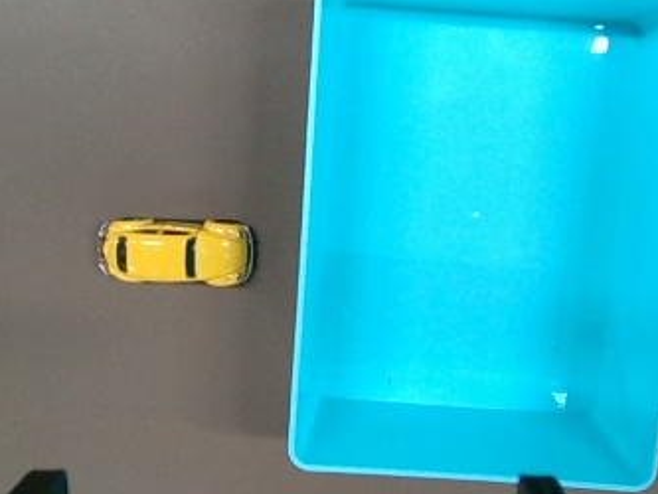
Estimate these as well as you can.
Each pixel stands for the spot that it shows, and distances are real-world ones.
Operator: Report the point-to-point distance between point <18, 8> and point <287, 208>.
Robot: 24.4 cm
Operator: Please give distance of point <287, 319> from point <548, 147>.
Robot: 23.4 cm
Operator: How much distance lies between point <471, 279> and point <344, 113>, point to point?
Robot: 15.6 cm
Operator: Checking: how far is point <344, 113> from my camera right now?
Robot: 55.9 cm
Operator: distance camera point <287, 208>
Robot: 57.5 cm
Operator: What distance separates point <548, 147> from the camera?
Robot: 55.5 cm
